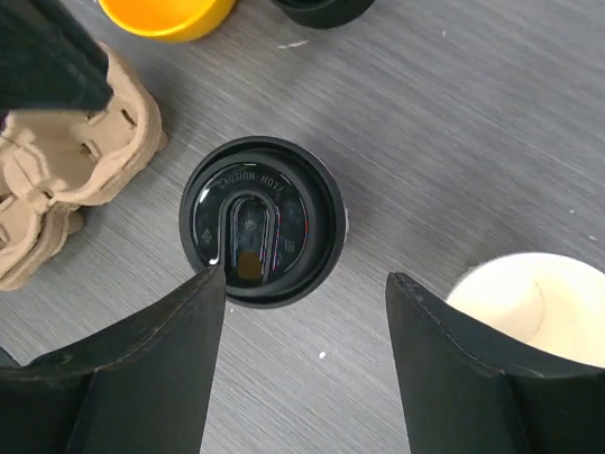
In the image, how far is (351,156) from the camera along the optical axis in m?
0.330

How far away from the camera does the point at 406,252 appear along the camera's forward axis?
31.9 cm

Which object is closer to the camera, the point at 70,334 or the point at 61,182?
the point at 61,182

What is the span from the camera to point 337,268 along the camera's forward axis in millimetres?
333

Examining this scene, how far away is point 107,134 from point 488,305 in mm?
312

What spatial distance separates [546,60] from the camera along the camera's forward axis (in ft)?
0.966

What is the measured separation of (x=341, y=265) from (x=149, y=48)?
24.4cm

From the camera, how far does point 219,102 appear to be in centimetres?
35.7

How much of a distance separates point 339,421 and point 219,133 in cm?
24.5

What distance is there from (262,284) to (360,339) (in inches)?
5.56

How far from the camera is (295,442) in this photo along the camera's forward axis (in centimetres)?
34.1

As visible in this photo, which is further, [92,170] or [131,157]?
[92,170]

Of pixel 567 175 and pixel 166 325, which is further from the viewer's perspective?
pixel 567 175

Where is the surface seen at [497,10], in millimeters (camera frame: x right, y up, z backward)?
(137, 151, -302)

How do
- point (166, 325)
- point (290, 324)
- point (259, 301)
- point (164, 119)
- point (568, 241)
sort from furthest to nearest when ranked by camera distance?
point (164, 119) > point (290, 324) > point (568, 241) > point (259, 301) > point (166, 325)

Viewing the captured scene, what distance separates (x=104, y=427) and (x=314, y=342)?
0.281m

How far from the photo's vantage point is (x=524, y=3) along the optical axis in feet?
0.977

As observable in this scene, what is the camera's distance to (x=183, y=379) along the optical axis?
0.341 feet

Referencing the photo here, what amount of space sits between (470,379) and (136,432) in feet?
0.190

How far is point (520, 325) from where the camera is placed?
0.196 m

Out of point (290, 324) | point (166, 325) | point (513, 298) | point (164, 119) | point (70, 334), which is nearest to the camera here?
point (166, 325)

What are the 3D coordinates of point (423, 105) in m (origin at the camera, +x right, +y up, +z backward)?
(0.088, 0.088, -0.316)

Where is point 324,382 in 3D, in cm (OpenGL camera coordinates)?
(1.7, -11.9, -33.5)
